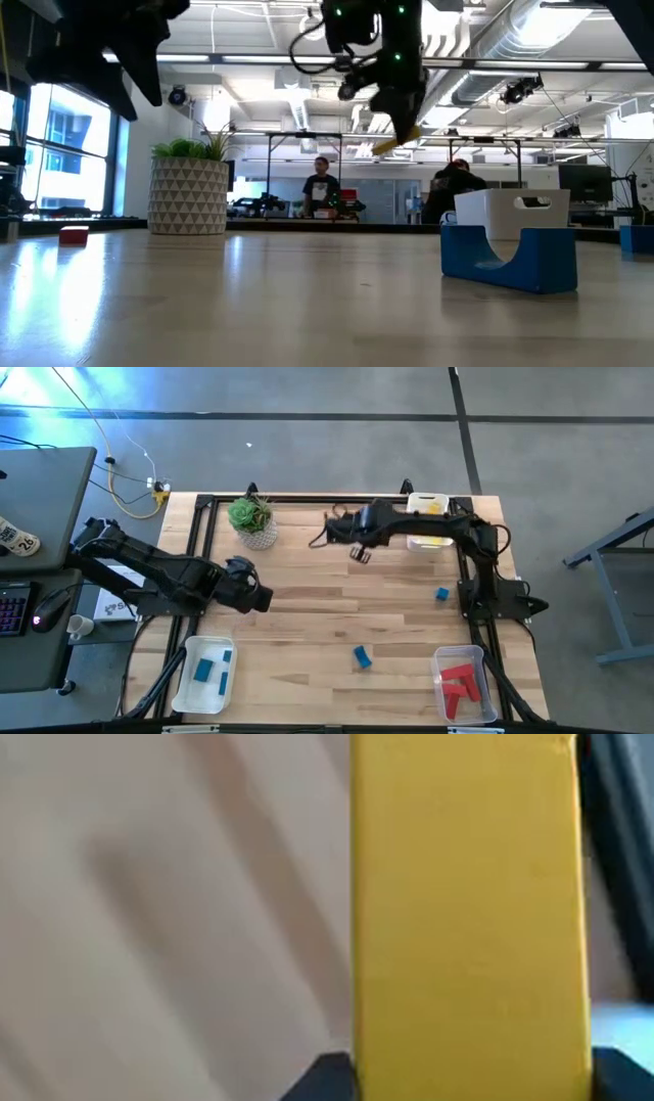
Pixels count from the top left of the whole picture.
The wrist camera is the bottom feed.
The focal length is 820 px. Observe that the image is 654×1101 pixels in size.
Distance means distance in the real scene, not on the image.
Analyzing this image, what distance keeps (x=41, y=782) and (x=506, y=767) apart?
16.8 cm

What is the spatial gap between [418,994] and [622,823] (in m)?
0.28

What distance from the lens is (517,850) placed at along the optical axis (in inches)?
3.88

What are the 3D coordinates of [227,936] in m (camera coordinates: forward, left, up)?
(0.269, 0.032, -0.006)

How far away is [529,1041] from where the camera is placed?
3.76 inches

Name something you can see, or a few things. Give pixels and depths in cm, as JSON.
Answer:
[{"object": "yellow bar block", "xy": [464, 949], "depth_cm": 9.7}]

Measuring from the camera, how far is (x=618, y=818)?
1.125 ft

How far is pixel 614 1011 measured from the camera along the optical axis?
359 mm

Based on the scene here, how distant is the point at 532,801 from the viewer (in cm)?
9.9

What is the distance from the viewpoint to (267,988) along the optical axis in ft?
0.92

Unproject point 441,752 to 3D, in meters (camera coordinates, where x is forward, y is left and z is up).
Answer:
(0.100, -0.014, 0.020)

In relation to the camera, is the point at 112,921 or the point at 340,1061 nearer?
the point at 340,1061

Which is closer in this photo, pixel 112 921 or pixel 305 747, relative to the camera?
pixel 112 921

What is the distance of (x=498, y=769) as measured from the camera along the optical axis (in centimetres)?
10.0

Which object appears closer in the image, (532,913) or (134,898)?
(532,913)

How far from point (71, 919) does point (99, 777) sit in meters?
0.04

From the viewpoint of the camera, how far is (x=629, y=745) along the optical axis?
1.119ft

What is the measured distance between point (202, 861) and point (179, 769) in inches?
1.12
